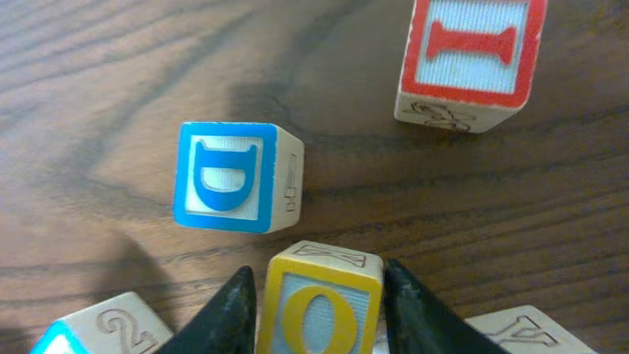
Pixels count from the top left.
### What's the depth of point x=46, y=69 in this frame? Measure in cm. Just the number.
14.6

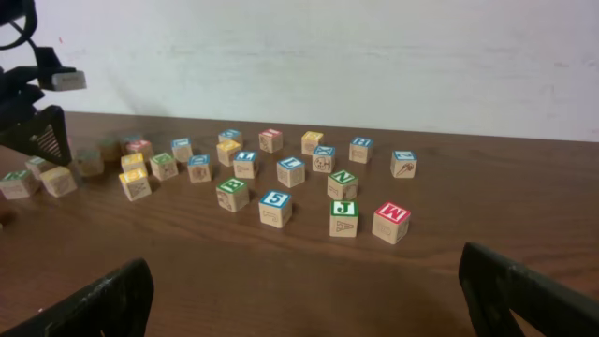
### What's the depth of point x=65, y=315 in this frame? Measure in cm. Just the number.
6.3

